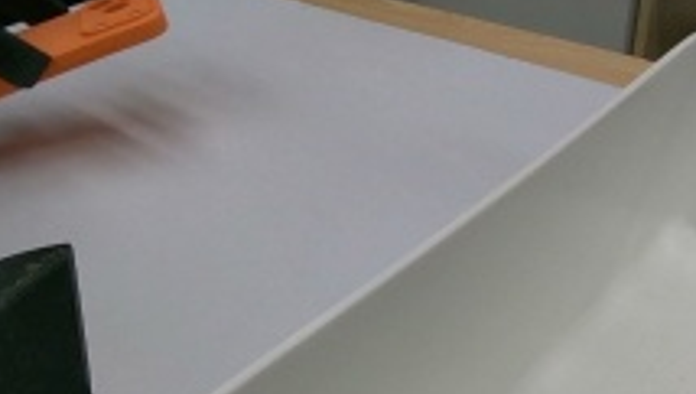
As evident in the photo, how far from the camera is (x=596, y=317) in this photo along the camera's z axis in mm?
273

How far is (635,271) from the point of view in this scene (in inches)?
11.52

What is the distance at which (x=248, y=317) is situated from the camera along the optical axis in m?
0.30

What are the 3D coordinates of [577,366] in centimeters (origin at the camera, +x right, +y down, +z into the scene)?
(8.5, 6.2, 25.7)

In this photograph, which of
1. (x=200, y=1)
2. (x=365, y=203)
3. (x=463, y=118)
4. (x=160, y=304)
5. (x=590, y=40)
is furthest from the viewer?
(x=590, y=40)

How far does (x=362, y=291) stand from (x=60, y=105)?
39.7 cm

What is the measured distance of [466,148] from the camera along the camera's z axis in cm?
40.2

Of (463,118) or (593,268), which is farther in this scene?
(463,118)

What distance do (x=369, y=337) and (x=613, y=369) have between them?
128 mm

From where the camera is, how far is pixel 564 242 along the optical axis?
236mm

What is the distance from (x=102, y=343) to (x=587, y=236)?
19.7 cm

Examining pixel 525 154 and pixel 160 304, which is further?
pixel 525 154

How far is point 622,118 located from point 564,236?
0.04 m

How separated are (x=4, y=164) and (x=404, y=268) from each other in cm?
34.1

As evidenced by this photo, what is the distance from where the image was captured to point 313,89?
482 millimetres

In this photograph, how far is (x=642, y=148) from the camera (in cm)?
26.3

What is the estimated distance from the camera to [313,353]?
0.16 meters

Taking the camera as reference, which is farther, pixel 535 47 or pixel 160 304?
pixel 535 47

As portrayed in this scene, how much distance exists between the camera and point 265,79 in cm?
50.2

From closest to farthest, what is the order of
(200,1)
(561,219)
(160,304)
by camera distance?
(561,219) → (160,304) → (200,1)

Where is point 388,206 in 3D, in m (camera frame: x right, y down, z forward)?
(0.021, 0.005, 0.359)

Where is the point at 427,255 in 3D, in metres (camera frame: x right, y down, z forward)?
(0.020, 0.015, 0.175)

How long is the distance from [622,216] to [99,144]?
0.31m
